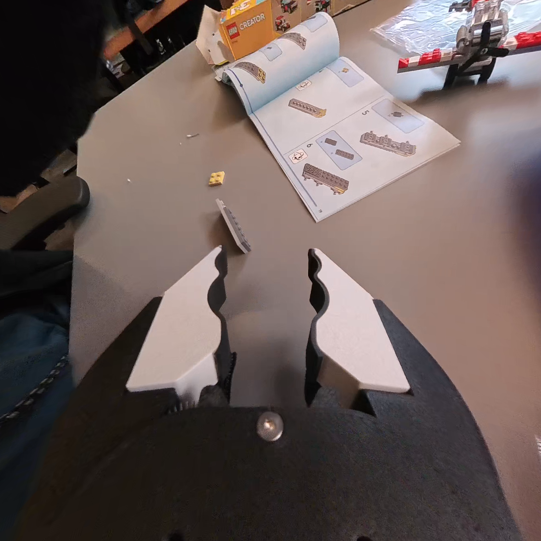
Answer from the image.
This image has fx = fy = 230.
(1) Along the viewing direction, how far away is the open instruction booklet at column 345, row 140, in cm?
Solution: approximately 22.2 cm
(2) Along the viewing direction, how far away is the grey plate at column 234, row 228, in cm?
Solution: approximately 20.4 cm
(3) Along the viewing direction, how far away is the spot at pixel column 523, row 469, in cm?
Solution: approximately 10.6 cm
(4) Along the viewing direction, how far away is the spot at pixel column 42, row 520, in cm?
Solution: approximately 4.1 cm
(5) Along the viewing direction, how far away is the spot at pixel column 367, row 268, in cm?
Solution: approximately 16.6 cm
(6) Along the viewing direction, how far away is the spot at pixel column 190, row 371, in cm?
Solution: approximately 6.5 cm
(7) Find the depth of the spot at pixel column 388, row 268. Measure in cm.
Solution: approximately 16.2 cm
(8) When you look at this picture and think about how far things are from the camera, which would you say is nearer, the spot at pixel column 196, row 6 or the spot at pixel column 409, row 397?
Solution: the spot at pixel column 409, row 397
